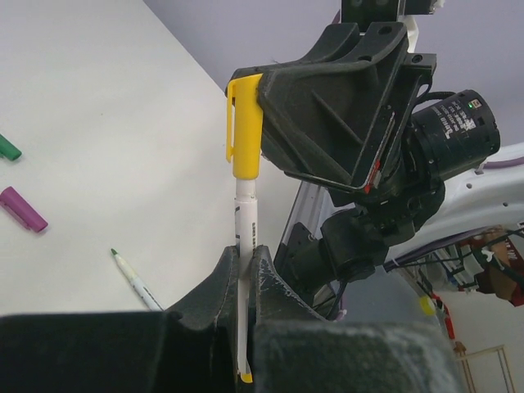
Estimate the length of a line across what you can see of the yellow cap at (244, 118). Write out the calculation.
True size ~ 3.8 cm
Endpoints: (243, 179), (246, 77)
Apparent size = sqrt((246 - 243)**2 + (179 - 77)**2) = 102 px
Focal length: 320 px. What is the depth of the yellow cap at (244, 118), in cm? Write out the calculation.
Depth = focal length * true size / apparent size = 320 * 3.8 / 102 = 11.9 cm
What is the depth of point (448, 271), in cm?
125.4
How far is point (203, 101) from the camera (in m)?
0.561
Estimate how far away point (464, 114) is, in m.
0.232
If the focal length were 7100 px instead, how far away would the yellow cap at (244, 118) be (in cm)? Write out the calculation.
Depth = focal length * true size / apparent size = 7100 * 3.8 / 102 = 264.5 cm
